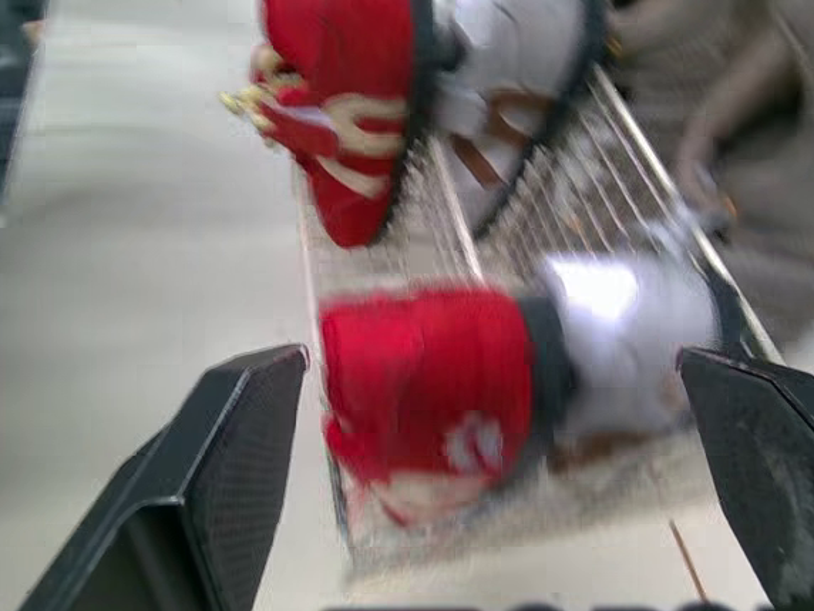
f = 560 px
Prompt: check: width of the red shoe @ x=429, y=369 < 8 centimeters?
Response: yes

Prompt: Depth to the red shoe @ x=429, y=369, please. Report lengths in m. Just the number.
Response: 0.152

